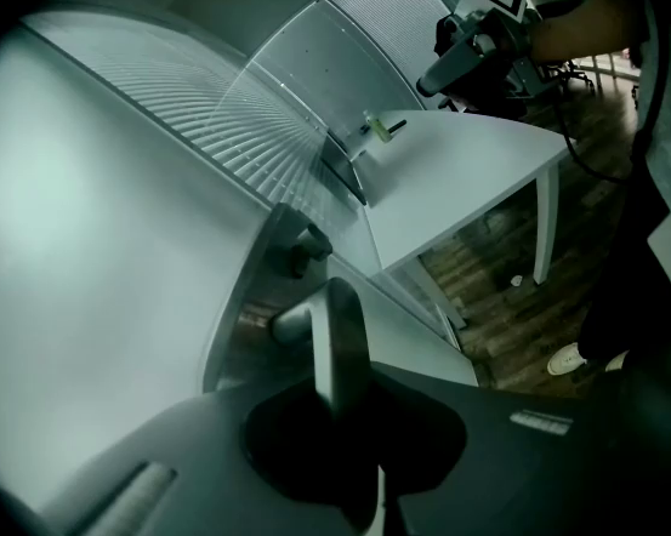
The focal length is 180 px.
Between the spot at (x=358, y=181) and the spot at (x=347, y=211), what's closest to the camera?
The spot at (x=347, y=211).

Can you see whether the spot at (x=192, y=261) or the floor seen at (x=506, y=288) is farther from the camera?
The floor seen at (x=506, y=288).

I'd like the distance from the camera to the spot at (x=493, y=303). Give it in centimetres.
75.8 centimeters.

